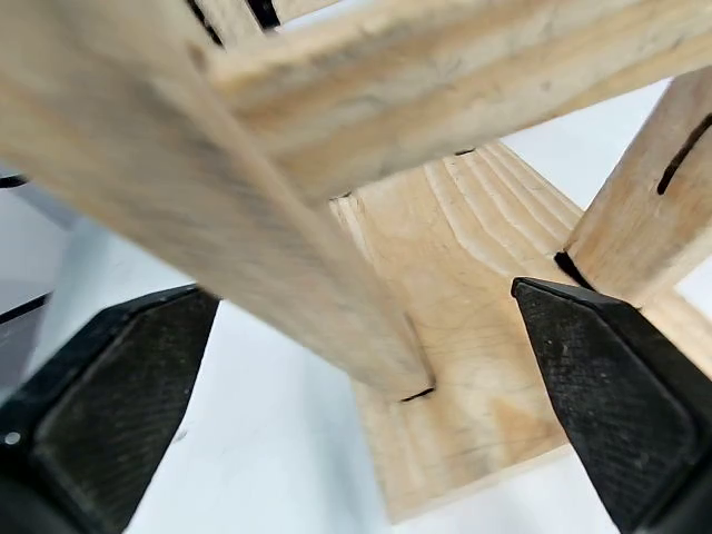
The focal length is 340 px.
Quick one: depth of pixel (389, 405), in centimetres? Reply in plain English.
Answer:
The range from the camera to pixel (389, 405) is 15.5 centimetres.
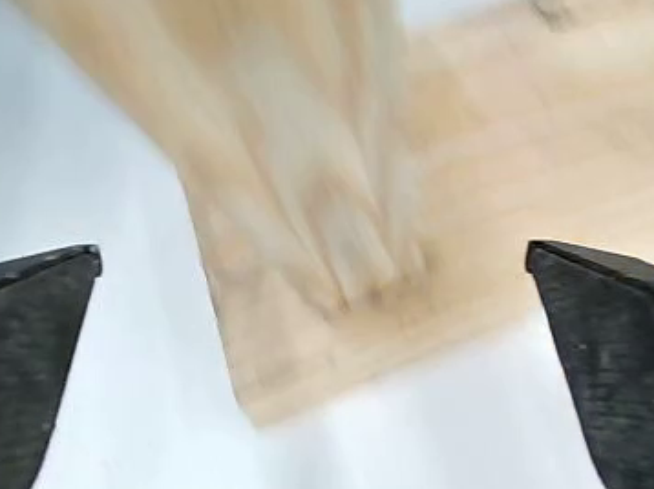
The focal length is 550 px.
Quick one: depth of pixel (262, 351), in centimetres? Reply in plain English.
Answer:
The range from the camera to pixel (262, 351) is 20.1 centimetres.
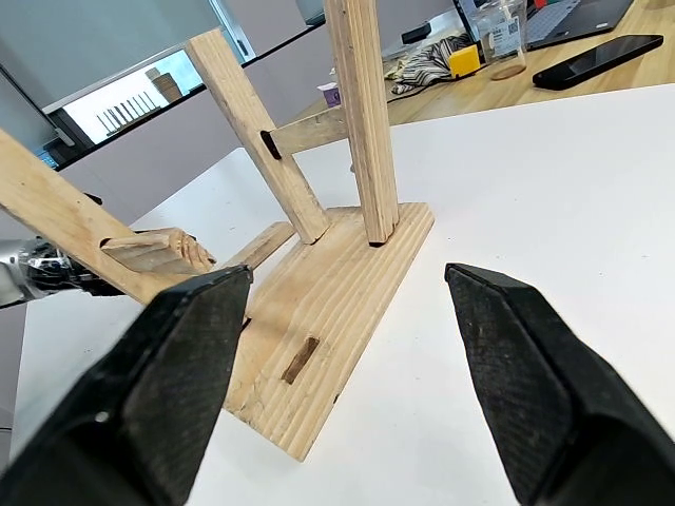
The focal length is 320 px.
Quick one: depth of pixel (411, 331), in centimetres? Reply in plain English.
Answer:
The range from the camera to pixel (411, 331) is 24.4 centimetres.
